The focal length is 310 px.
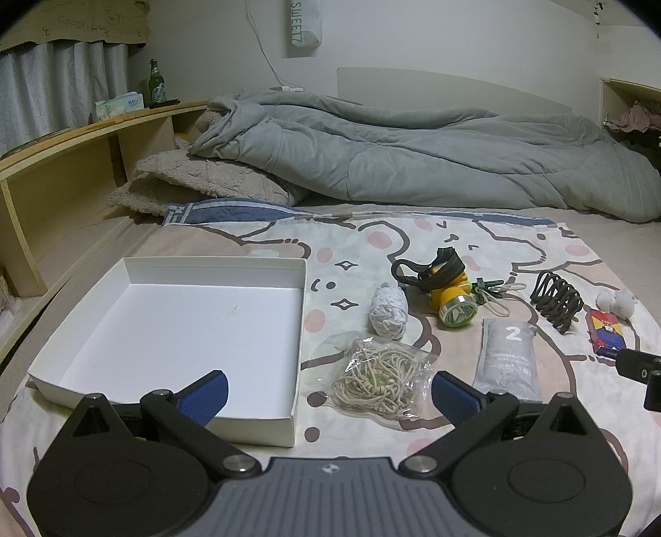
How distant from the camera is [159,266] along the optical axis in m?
0.449

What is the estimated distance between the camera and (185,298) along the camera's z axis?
0.438 m

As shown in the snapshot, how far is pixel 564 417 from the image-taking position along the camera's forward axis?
0.234 ft

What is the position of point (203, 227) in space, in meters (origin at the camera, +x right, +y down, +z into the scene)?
(-0.275, -0.161, 0.617)

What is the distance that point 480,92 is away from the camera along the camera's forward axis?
0.991 meters

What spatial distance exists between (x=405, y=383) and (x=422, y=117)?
1022 millimetres

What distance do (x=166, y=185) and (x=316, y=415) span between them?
70.8cm

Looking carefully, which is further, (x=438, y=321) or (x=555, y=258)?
(x=555, y=258)

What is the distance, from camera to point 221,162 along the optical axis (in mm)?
675

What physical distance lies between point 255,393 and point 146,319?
224 millimetres

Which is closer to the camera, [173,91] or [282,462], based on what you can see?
[282,462]

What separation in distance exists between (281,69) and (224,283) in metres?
1.091

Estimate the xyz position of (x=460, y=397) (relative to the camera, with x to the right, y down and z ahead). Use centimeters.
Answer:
(5.1, 3.7, 11.0)

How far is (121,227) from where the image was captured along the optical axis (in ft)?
2.177

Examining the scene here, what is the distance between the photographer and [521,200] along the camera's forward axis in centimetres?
74.8

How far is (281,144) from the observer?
696 millimetres

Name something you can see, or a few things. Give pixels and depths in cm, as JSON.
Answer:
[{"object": "white box", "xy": [182, 318], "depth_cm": 39.9}]

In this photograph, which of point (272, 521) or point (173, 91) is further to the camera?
point (173, 91)
